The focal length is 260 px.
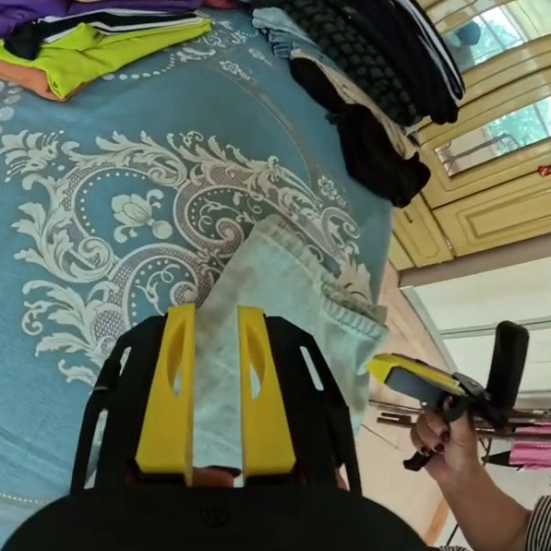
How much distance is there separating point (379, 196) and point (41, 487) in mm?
633

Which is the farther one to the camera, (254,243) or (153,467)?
(254,243)

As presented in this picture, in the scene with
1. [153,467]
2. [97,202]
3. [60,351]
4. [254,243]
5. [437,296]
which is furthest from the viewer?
[437,296]

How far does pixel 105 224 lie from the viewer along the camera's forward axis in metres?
0.191

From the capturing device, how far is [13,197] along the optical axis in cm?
14.3

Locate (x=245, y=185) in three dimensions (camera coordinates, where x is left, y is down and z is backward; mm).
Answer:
(31, -105, -297)

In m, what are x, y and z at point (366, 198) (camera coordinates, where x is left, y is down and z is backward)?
(-0.167, -0.139, -0.457)

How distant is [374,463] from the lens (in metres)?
1.233

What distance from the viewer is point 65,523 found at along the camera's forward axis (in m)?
0.024

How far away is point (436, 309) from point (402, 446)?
0.948m

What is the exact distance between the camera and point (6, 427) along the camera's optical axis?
0.097 m

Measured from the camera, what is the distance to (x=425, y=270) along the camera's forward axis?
1.565m

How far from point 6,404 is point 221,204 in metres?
0.274

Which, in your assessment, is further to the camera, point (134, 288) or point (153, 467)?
point (134, 288)

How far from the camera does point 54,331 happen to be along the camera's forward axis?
0.474 ft

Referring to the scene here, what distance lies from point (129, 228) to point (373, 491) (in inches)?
72.58

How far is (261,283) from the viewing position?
0.252 m

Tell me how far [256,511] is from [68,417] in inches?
7.30

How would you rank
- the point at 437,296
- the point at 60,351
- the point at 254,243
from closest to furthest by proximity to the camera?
the point at 60,351
the point at 254,243
the point at 437,296

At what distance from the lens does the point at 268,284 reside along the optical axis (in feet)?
0.841

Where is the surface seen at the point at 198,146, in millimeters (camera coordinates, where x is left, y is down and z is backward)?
(80, -152, -274)

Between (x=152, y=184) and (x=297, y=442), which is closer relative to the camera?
(x=297, y=442)

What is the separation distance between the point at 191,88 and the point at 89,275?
0.290 meters
